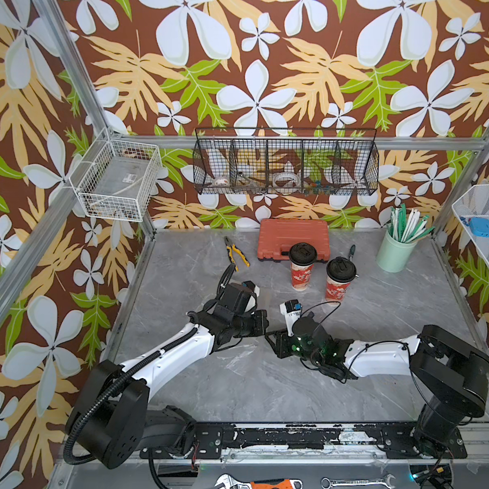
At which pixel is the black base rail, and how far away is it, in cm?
(226, 440), 76.2 cm
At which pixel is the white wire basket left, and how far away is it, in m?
(115, 179), 0.871 m
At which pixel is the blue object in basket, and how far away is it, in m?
(479, 227), 0.872 m
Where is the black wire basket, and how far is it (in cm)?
(233, 160), 98.2 cm
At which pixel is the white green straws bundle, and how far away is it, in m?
(405, 224), 1.024 m
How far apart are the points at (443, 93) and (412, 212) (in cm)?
34.7
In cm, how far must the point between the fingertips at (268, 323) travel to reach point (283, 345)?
11.5
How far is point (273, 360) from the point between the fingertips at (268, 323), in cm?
11.9
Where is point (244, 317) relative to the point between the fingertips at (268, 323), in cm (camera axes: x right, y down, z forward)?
-5.6, -4.1, -12.4
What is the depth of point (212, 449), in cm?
74.4
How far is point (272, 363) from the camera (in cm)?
88.9
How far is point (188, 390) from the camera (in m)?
0.84
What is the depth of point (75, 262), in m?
0.81
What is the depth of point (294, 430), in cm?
78.3
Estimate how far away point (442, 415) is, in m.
0.56
